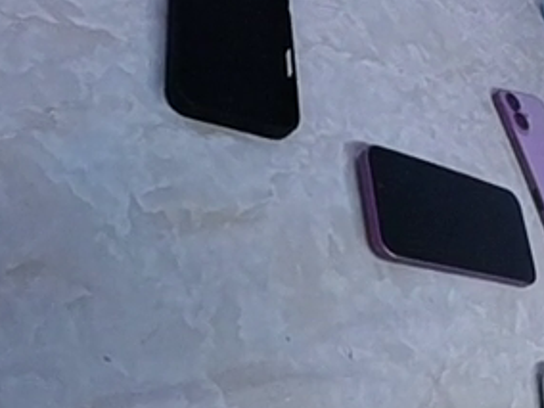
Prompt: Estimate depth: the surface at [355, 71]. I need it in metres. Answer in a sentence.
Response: The distance between the lens and the surface at [355, 71] is 0.434 m.

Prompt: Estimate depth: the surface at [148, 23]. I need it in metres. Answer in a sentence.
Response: The distance between the lens and the surface at [148, 23] is 0.357 m.

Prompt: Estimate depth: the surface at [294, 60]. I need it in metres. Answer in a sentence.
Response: The distance between the lens and the surface at [294, 60] is 0.389 m.

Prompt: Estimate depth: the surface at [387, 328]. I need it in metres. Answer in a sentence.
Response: The distance between the lens and the surface at [387, 328] is 0.351 m.

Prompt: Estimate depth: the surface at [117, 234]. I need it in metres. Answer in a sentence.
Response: The distance between the lens and the surface at [117, 234] is 0.291 m.

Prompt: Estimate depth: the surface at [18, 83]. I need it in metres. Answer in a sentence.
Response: The distance between the lens and the surface at [18, 83] is 0.298 m.

